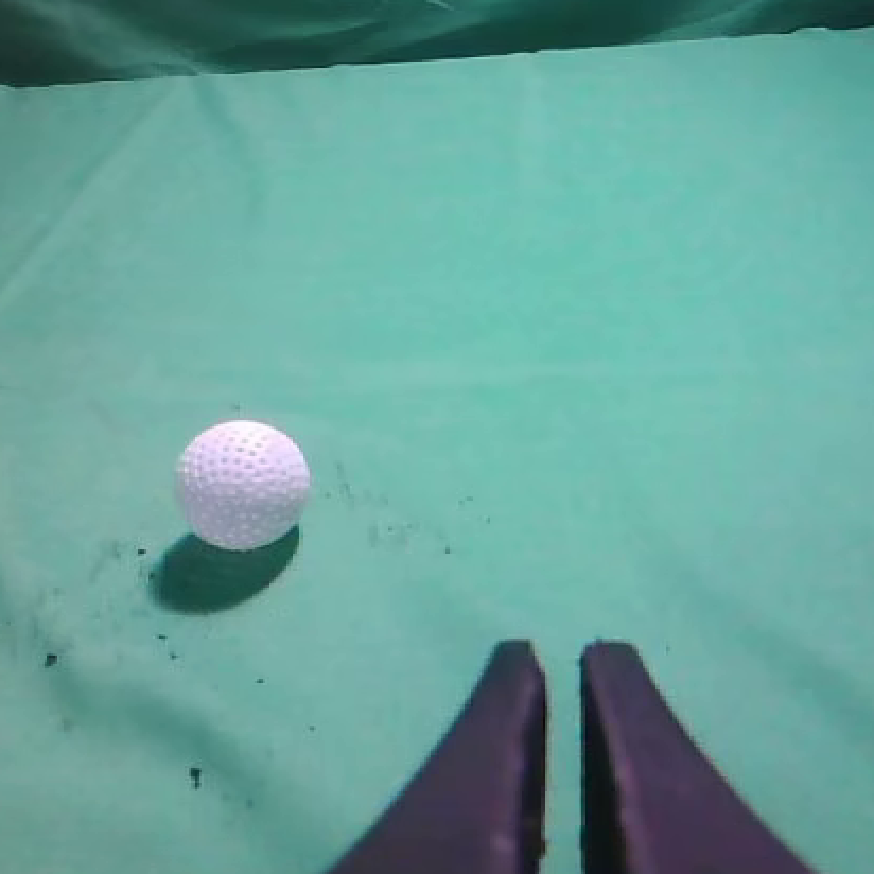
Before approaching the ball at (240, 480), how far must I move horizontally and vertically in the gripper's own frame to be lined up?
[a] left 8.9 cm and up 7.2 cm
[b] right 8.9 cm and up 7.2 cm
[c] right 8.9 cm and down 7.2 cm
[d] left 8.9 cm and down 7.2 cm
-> d
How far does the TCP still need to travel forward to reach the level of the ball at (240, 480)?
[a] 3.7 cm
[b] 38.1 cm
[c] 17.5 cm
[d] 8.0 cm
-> c
